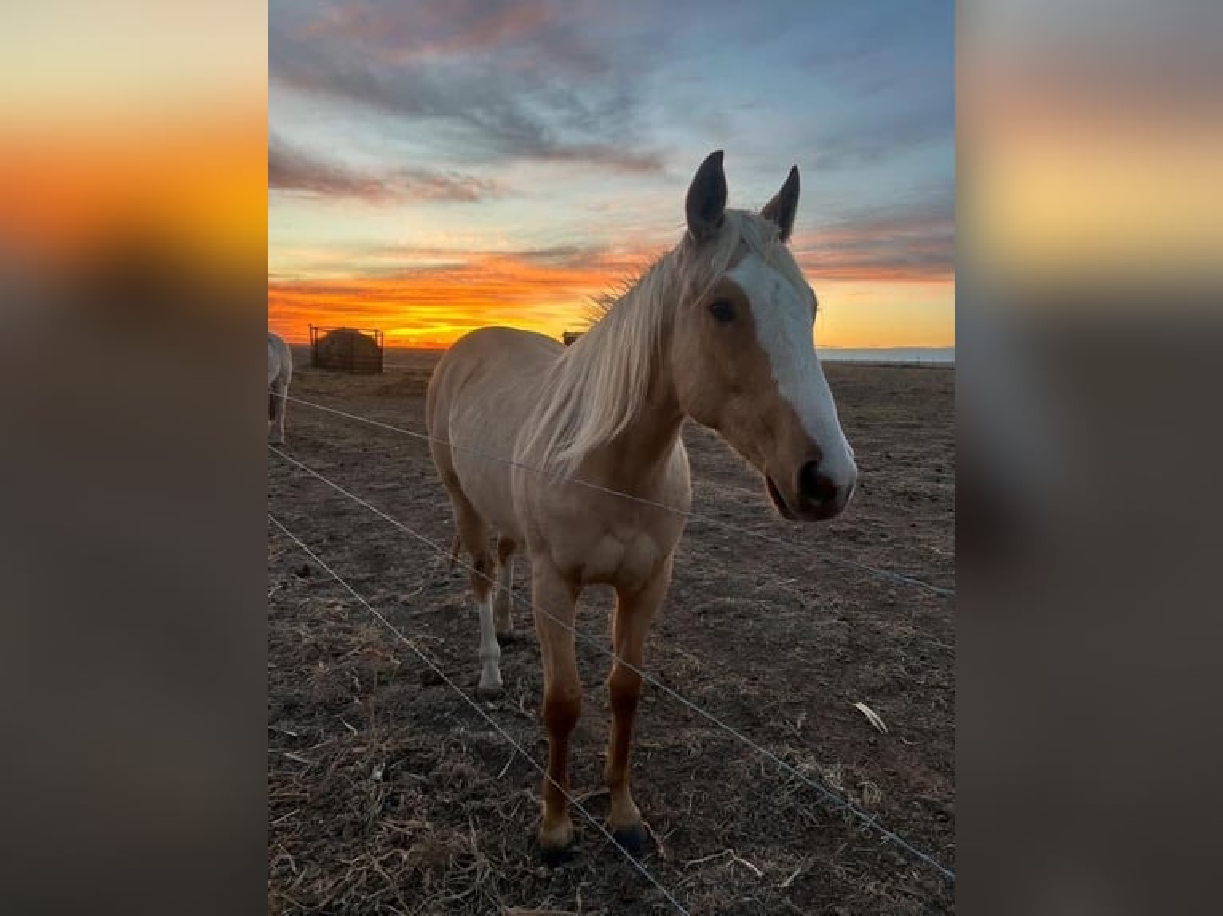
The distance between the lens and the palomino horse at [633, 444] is 2.2 metres.
